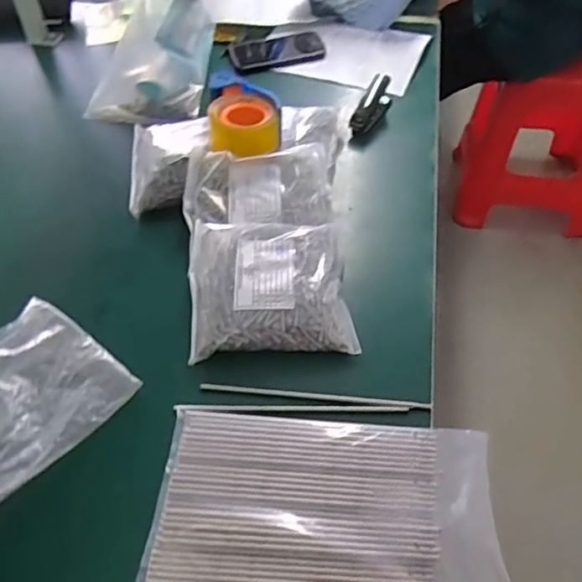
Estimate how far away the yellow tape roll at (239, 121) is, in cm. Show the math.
Opposite edges: (209, 125), (280, 125)
Real size across the line of sight: about 10.3 cm
Apparent size = 280 - 209 = 71 px
Focal length: about 590 px
Depth = focal length * real size / apparent size = 590 * 10.3 / 71 = 85.6 cm
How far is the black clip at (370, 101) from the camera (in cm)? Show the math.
Opposite edges: (389, 75), (353, 136)
Real size across the line of sight: about 11.4 cm
Apparent size = sqrt((389 - 353)^2 + (136 - 75)^2) = 71 px
Depth = focal length * real size / apparent size = 590 * 11.4 / 71 = 94.7 cm
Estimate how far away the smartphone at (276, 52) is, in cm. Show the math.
Opposite edges: (229, 60), (323, 42)
Real size across the line of sight: about 17.5 cm
Apparent size = sqrt((323 - 229)^2 + (60 - 42)^2) = 96 px
Depth = focal length * real size / apparent size = 590 * 17.5 / 96 = 107.6 cm
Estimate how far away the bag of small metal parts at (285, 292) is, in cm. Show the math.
Opposite edges: (190, 343), (360, 344)
Real size across the line of sight: about 20.8 cm
Apparent size = sqrt((360 - 190)^2 + (344 - 343)^2) = 170 px
Depth = focal length * real size / apparent size = 590 * 20.8 / 170 = 72.2 cm
